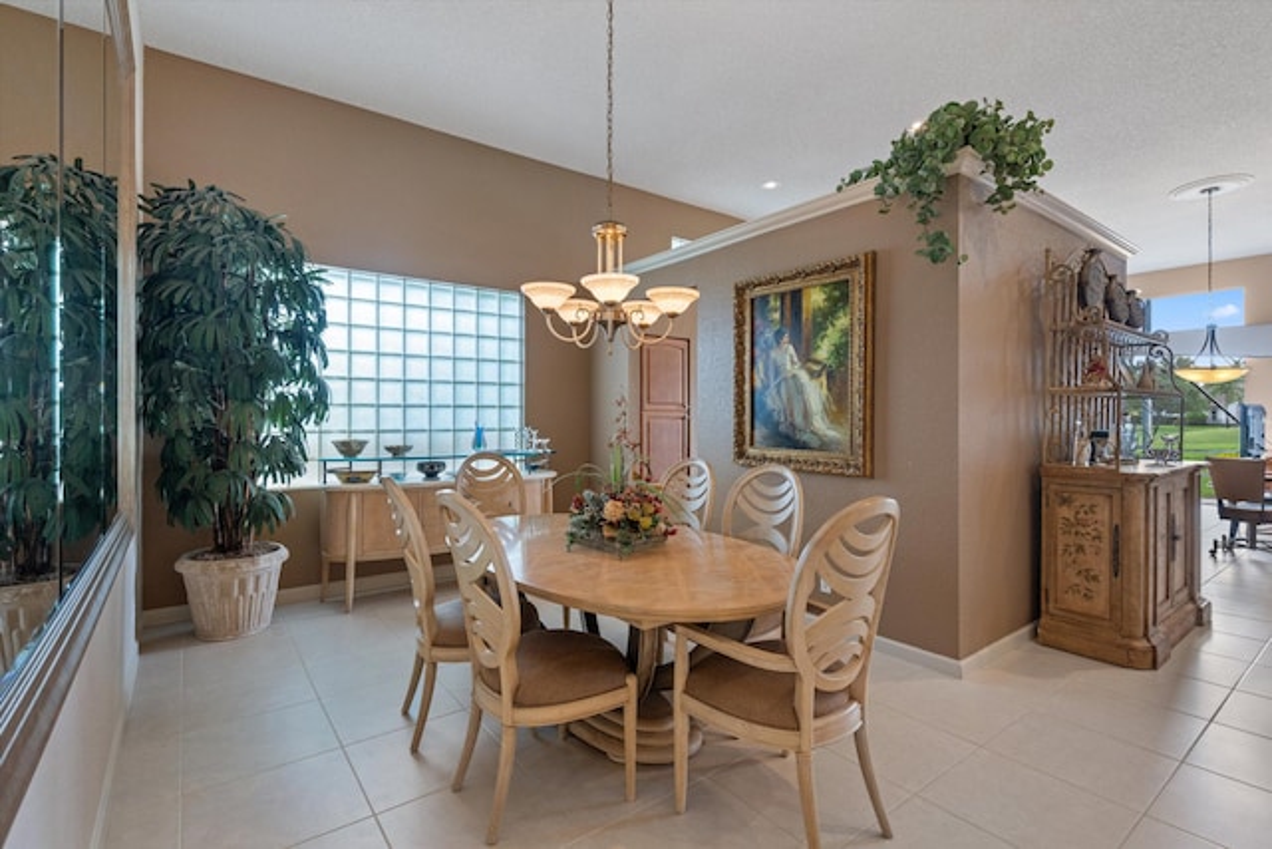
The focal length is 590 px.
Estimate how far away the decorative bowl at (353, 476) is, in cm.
389.8
